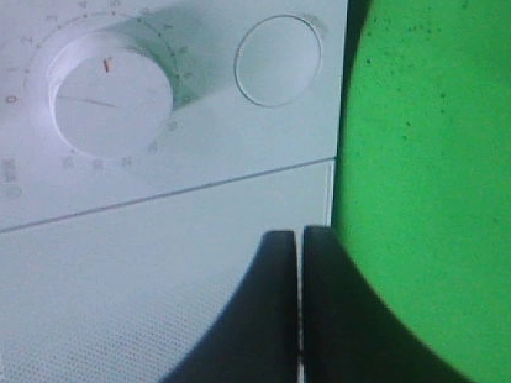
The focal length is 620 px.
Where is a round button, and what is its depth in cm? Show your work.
Position in the image: (278, 62)
Endpoints: (278, 16), (278, 105)
Size in pixels = 105 − 16 = 89 px
Real size ≈ 3.4 cm
Depth = focal length × real size ÷ size in pixels = 620 × 3.4 ÷ 89 = 23.7 cm
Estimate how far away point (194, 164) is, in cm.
22.6
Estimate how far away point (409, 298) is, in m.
0.228
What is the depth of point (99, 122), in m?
0.189
